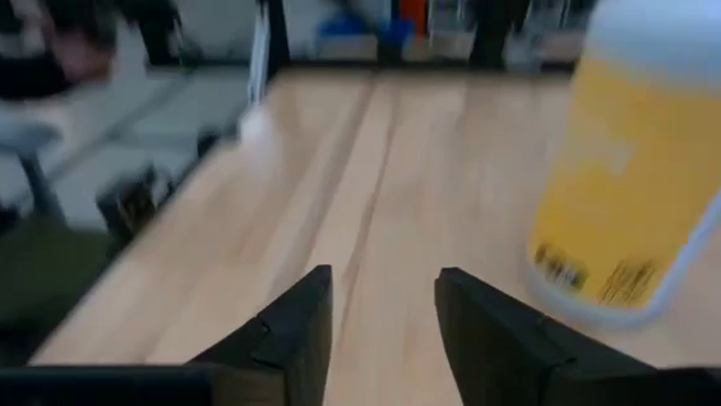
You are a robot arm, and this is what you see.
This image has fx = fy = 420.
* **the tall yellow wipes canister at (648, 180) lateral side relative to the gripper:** Right.
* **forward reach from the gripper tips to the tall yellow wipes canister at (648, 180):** 0.129 metres.
